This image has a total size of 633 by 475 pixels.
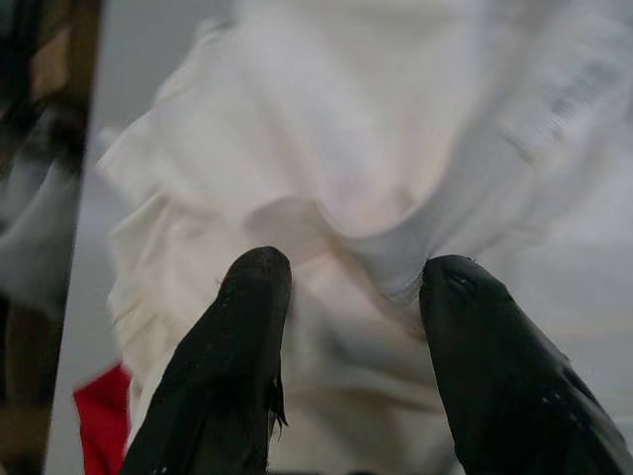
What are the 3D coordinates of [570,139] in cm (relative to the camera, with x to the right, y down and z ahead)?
(6.4, -2.6, 10.2)

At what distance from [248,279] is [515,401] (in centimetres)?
5.1

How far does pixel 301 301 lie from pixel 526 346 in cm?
5.5

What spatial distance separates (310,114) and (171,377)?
0.250 feet

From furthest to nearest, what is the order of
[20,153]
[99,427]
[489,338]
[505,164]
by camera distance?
[20,153] > [99,427] > [505,164] > [489,338]

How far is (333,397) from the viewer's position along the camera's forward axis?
107 millimetres

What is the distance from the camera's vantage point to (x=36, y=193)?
0.864 metres

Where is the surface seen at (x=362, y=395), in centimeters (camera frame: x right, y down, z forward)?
(1.1, 4.0, 10.3)

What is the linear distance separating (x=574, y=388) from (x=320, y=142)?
77mm

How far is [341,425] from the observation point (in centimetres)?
10.9

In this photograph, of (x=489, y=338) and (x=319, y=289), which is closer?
(x=489, y=338)

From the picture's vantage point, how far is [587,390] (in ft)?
0.206

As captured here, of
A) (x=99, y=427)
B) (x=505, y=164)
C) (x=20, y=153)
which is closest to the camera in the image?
(x=505, y=164)

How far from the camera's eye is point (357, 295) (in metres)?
0.099

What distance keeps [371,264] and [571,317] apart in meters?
0.054

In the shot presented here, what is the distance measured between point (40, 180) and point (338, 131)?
974mm

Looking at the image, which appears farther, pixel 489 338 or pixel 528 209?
pixel 528 209

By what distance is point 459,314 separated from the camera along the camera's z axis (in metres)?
0.077

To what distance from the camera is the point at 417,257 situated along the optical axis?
96 mm

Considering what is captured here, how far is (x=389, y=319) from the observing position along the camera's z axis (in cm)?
9.8

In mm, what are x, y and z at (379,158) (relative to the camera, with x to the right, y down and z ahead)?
(15, -21, 101)

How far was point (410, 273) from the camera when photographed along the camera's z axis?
0.313 feet
